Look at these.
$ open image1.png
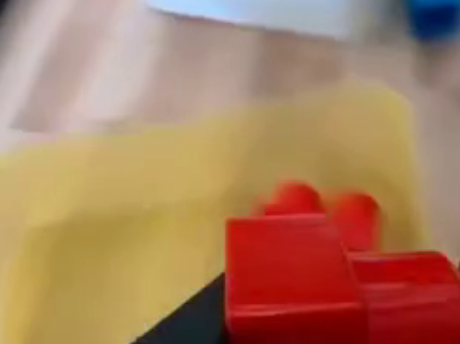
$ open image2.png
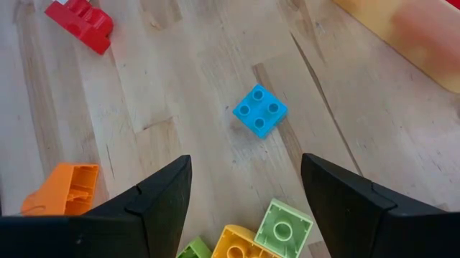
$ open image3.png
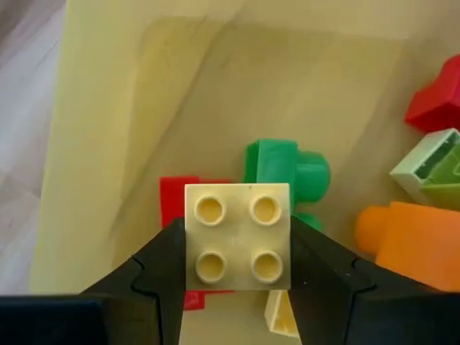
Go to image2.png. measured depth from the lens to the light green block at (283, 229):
16.9 centimeters.
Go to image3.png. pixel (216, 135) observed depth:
18.4 centimeters.
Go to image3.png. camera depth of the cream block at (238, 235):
9.2 centimeters.
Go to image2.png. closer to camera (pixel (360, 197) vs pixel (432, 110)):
Pixel (360, 197).
